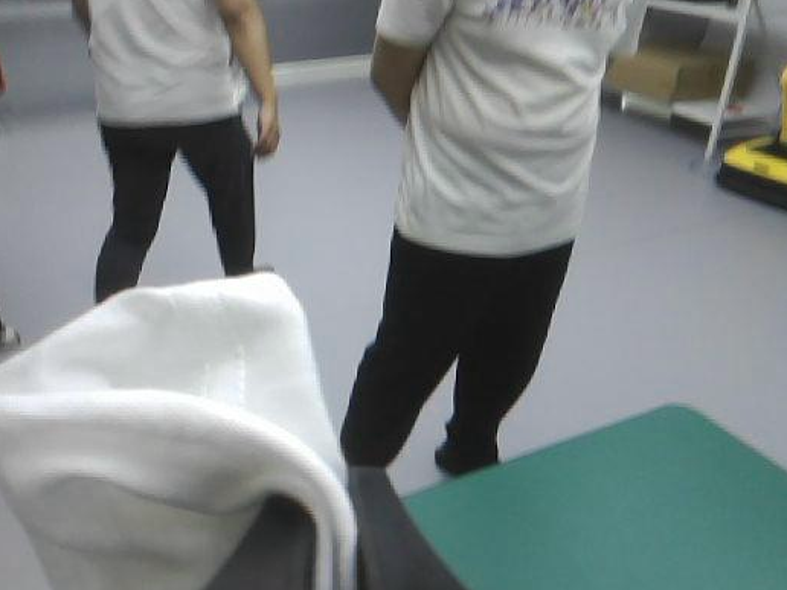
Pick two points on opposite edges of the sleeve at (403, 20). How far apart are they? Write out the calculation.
Actual size ≈ 11.9 cm
Edge pixels: (377, 20), (444, 20)
Size in pixels = 444 − 377 = 67 px
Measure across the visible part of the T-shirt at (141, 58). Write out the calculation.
Actual size ≈ 38.8 cm
Edge pixels: (92, 60), (232, 56)
Size in pixels = √((232 − 92)² + (60 − 56)²) = 140 px
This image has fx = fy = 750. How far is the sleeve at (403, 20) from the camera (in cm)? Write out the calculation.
Distance = focal length × actual size / size in pixels = 750 × 11.9 / 67 = 133.2 cm
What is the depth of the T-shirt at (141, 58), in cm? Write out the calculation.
Distance = focal length × actual size / size in pixels = 750 × 38.8 / 140 = 207.9 cm
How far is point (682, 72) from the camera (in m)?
4.813
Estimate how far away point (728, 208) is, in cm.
376.5
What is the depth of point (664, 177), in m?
4.130
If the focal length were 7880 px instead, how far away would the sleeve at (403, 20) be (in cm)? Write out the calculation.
Distance = focal length × actual size / size in pixels = 7880 × 11.9 / 67 = 1399.6 cm
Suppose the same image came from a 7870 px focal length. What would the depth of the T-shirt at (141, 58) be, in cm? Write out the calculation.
Distance = focal length × actual size / size in pixels = 7870 × 38.8 / 140 = 2181.1 cm
